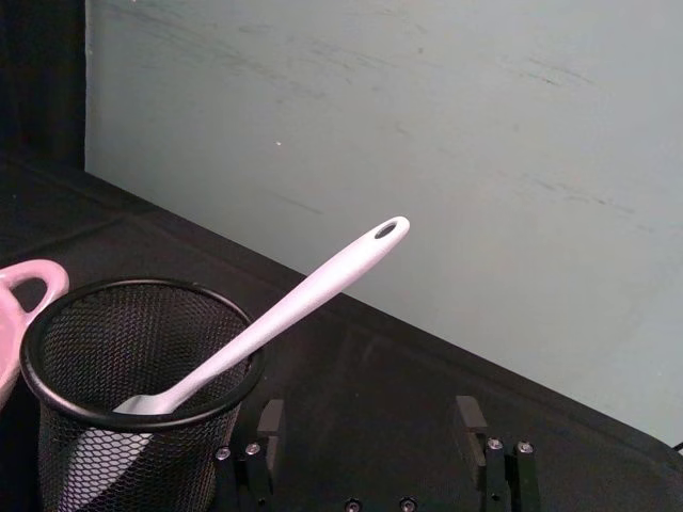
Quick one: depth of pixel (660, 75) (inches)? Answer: 21.2
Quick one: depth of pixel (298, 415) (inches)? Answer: 11.8
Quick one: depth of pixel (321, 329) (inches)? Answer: 15.0
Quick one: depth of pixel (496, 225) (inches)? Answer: 26.3
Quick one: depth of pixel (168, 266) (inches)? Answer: 15.3
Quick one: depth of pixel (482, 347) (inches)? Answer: 29.8
